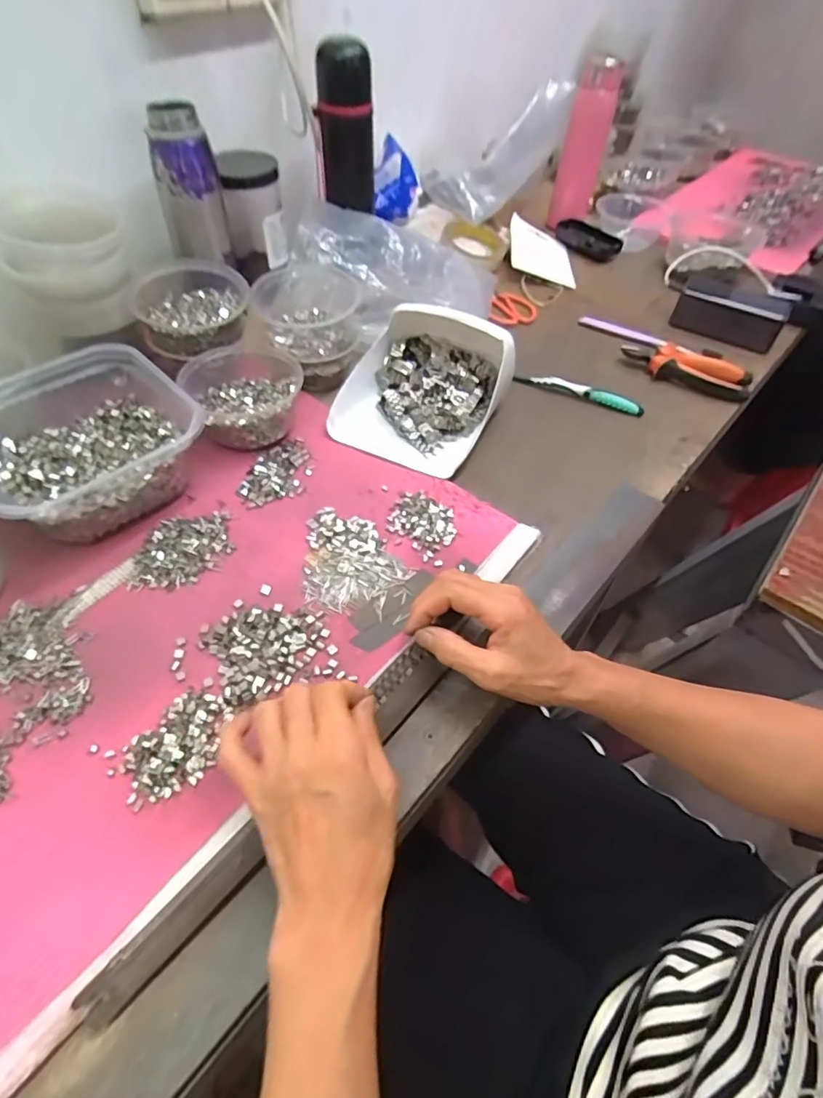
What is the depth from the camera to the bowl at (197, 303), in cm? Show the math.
Opposite edges: (132, 305), (247, 305)
Physical span across the view ≈ 12.3 cm
Apparent span = 247 − 132 = 115 px
Focal length ≈ 540 px
Depth = focal length × physical span / apparent span = 540 × 12.3 / 115 = 57.8 cm
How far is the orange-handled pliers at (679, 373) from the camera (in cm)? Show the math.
Opposite edges: (620, 349), (749, 389)
Physical span across the view ≈ 16.3 cm
Apparent span = √((749 − 620)² + (389 − 349)²) = 135 px
Depth = focal length × physical span / apparent span = 540 × 16.3 / 135 = 65.2 cm
